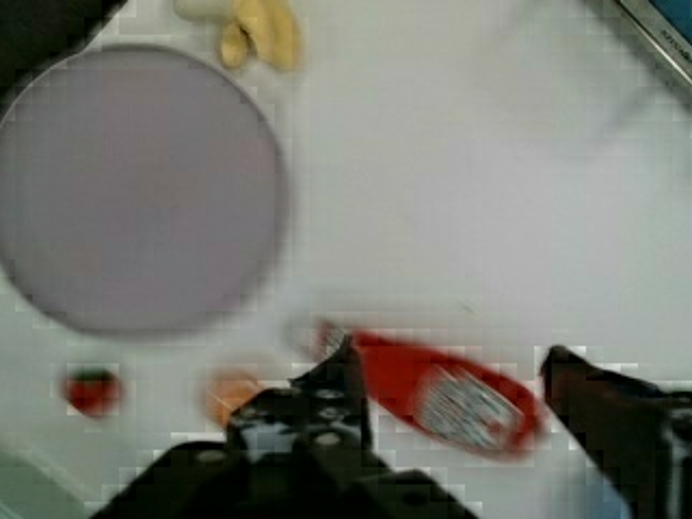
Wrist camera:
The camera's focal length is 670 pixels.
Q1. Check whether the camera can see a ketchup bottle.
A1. Yes.

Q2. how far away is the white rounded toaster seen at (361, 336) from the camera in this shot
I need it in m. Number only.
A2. Can't see any white rounded toaster.

